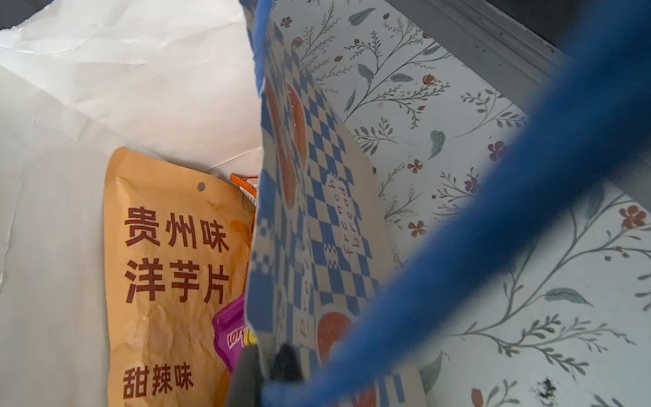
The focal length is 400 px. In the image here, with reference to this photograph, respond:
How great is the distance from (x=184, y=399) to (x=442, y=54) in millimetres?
362

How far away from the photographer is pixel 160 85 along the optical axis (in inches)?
9.66

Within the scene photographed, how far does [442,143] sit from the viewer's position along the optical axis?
0.381 m

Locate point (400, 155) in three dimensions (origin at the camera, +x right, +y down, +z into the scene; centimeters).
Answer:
(6.9, -4.6, 39.1)

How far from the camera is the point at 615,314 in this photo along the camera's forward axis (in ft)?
1.023

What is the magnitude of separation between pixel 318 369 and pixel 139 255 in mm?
175

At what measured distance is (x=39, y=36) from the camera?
0.197 meters

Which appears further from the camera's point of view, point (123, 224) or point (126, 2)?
point (123, 224)

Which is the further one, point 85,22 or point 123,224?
point 123,224

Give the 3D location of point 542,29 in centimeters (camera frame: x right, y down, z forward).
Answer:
(21.7, -16.8, 41.6)

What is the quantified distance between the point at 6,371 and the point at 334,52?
395mm

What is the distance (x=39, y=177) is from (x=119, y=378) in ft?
0.421

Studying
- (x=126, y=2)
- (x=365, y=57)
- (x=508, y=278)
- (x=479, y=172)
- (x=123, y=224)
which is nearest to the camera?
(x=126, y=2)

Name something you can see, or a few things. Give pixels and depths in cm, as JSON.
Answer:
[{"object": "small purple packet", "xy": [230, 328], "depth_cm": 27.7}, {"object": "pale-orange pouch", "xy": [165, 286], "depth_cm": 26.7}]

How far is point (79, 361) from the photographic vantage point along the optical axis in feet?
0.778

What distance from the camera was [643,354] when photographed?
11.90 inches

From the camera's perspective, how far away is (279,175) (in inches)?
4.69

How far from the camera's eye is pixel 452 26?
433mm
